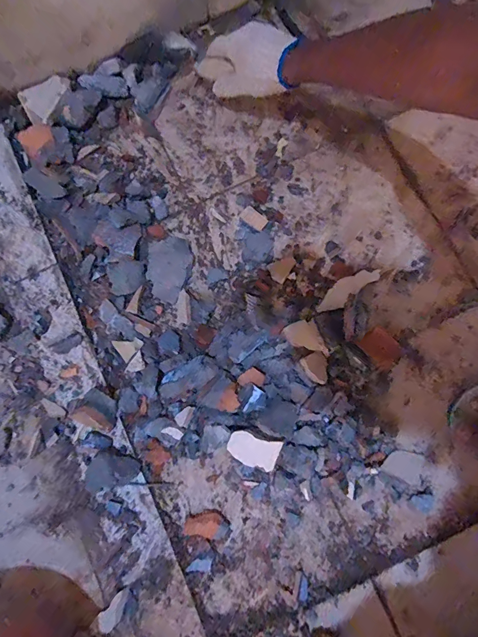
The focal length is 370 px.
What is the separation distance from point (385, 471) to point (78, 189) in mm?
618

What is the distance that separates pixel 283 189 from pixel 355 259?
16.0cm

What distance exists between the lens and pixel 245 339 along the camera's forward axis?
547mm

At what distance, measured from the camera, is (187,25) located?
0.608 metres

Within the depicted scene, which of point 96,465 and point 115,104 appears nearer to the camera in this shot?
point 96,465

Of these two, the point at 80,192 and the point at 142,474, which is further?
the point at 80,192

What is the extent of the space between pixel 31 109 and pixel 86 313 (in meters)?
0.341

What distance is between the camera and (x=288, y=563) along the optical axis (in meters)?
0.499

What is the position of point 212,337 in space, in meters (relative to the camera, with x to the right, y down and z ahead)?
(-0.040, 0.028, 0.552)

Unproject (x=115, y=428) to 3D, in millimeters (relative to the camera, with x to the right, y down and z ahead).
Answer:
(-177, 158, 531)

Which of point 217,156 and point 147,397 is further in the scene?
point 217,156

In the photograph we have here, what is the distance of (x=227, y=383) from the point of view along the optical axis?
523mm

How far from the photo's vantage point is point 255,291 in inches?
22.34

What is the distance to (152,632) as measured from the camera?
1.595ft

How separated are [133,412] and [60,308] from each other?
19.3 cm

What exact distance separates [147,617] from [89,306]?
43.5cm

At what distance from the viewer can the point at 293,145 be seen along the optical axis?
0.606 meters

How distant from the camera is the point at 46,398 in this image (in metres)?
0.538

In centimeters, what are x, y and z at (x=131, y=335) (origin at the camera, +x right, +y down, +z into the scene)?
(-15.8, 2.4, 54.7)

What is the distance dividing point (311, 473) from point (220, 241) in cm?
36.3

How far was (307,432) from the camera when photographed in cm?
51.7
